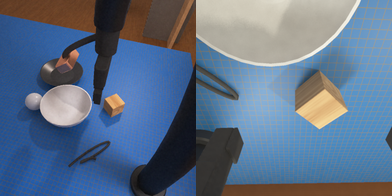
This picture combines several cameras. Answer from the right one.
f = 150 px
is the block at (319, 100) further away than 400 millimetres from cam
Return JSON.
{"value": false}

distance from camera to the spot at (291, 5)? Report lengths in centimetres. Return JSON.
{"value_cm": 16.1}

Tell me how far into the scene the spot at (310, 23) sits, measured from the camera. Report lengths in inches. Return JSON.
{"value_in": 6.1}

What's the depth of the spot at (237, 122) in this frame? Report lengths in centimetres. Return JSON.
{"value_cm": 27.5}

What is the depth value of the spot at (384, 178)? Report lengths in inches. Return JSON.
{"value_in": 16.0}

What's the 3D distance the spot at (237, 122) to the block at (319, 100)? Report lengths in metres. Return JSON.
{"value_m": 0.165}

